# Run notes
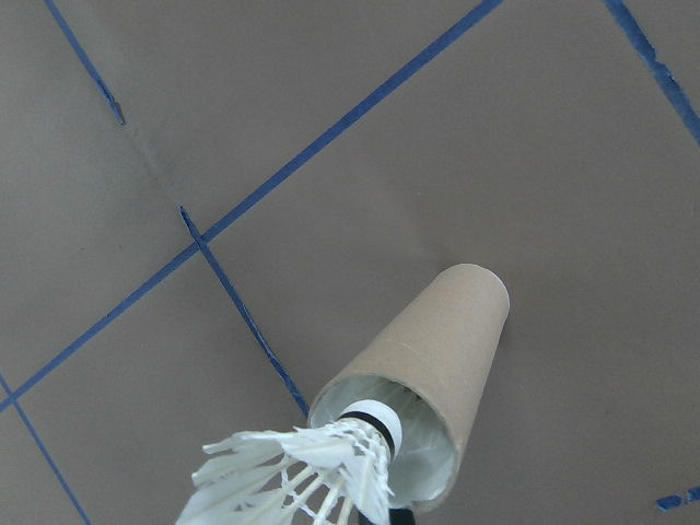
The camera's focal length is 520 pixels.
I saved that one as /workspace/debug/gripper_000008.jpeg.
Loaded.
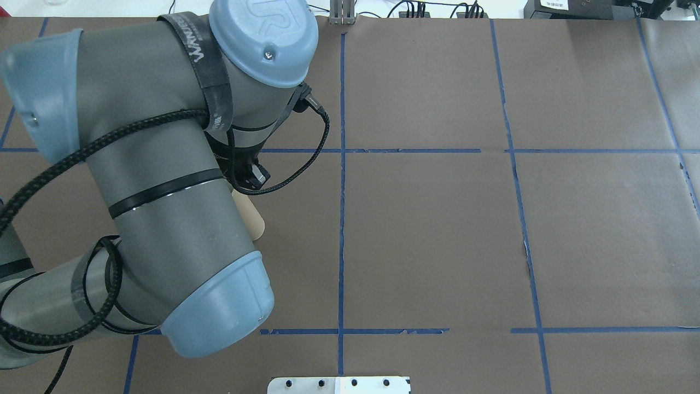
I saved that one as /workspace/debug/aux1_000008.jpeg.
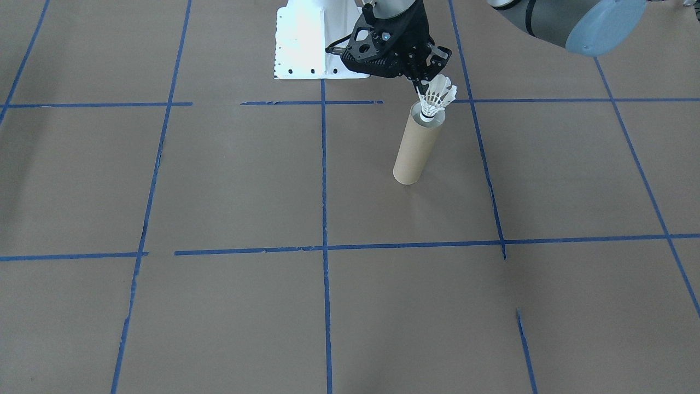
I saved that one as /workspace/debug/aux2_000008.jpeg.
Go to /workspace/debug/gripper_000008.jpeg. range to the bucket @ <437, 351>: 236 mm.
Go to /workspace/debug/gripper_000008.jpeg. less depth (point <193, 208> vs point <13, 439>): Point <193, 208>.
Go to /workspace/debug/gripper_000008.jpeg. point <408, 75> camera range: 404 mm.
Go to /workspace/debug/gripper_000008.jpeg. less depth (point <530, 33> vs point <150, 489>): Point <530, 33>.
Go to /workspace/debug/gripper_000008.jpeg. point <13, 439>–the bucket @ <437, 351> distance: 715 mm.
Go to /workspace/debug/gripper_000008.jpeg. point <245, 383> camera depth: 529 mm.
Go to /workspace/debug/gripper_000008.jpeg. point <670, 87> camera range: 340 mm.
